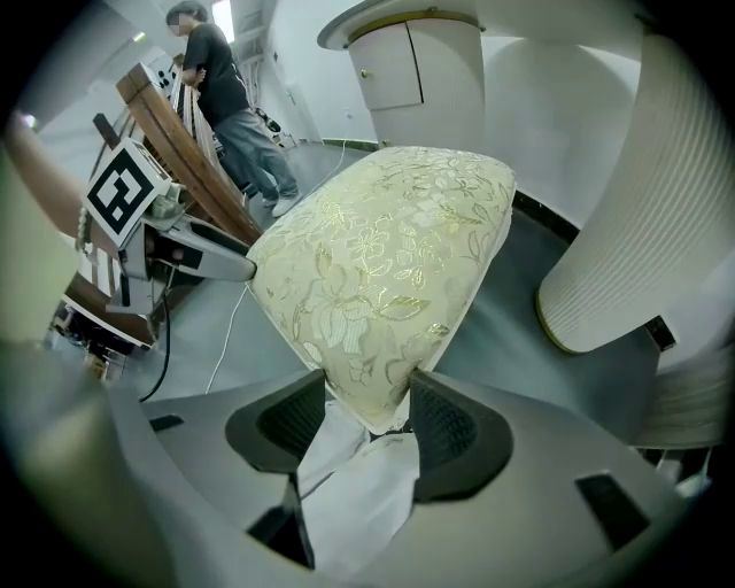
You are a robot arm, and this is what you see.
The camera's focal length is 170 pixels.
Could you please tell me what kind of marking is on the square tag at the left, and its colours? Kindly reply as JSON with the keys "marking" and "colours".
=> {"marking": "blocky geometric pattern, like a fiducial marker", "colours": ["black", "white"]}
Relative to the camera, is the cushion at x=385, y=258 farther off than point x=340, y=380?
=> Yes.
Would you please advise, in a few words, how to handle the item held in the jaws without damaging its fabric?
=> Grip gently and avoid snagging the fabric.
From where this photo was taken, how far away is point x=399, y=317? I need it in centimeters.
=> About 10.2 centimeters.
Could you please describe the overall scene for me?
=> A gripper is holding a pale, padded item in an indoor room with white walls and a grey floor. A person in a dark T-shirt stands in the background near a wooden structure, and there is rounded white furniture and a ribbed white column on the right. The view is distorted by a wide-angle lens with dark corners.
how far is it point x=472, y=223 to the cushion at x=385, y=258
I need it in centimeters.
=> About 7.5 centimeters.
